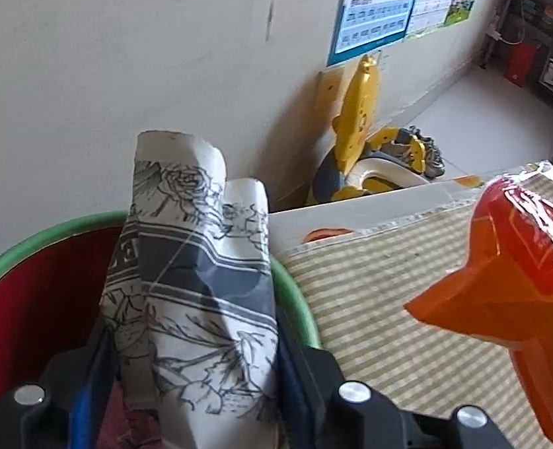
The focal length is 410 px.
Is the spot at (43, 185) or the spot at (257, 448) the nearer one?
The spot at (257, 448).
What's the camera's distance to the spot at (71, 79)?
337 millimetres.
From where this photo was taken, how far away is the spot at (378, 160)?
947 millimetres.
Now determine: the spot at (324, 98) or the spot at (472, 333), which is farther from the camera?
The spot at (324, 98).
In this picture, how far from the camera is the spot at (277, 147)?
760 millimetres.
